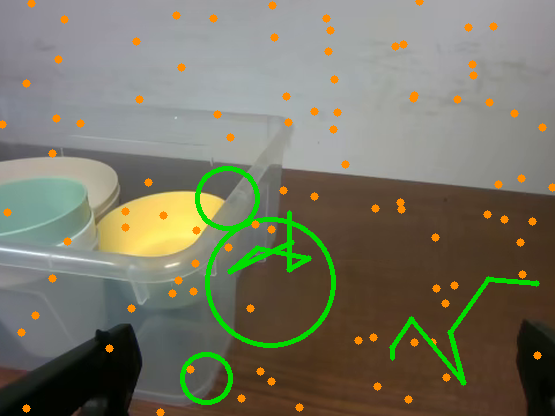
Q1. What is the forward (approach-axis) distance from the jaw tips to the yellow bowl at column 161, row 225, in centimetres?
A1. 26.6 cm

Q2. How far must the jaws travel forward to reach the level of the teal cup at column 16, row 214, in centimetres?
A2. 16.3 cm

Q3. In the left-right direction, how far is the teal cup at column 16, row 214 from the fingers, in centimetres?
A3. 21.5 cm left

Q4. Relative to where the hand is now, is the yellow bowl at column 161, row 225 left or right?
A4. left

